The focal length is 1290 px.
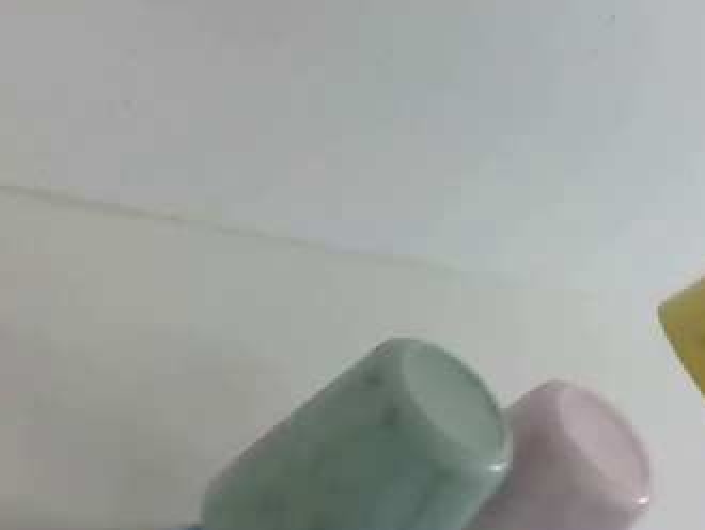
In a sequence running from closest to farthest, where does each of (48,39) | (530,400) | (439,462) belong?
(439,462)
(530,400)
(48,39)

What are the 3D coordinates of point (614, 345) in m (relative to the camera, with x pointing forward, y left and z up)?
(0.938, -0.192, -0.059)

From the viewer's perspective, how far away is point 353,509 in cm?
40.8

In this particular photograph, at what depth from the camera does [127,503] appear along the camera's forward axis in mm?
534

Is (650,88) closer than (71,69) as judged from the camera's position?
No

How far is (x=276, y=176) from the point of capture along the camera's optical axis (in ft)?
2.224

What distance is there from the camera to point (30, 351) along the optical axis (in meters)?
0.568

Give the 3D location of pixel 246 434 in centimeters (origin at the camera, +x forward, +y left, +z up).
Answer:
(61.3, 5.0, -8.1)

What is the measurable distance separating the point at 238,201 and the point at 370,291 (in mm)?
133

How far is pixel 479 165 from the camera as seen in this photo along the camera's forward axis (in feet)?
2.409

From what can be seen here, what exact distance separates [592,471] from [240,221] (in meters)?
0.301

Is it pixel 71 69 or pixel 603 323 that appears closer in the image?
pixel 71 69

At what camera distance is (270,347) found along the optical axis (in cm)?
67.7

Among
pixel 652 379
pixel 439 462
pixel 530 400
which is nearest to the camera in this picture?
pixel 439 462

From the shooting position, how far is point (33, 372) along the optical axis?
558 mm

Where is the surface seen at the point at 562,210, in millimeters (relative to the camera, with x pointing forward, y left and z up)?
(796, -131, 34)

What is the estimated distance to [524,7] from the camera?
65.1cm

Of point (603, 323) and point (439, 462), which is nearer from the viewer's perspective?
point (439, 462)

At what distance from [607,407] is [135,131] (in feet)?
0.876

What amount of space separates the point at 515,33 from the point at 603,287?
29.0 cm

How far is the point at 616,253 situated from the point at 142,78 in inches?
15.19

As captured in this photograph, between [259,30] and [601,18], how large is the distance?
7.61 inches

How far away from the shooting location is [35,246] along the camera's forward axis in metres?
0.624
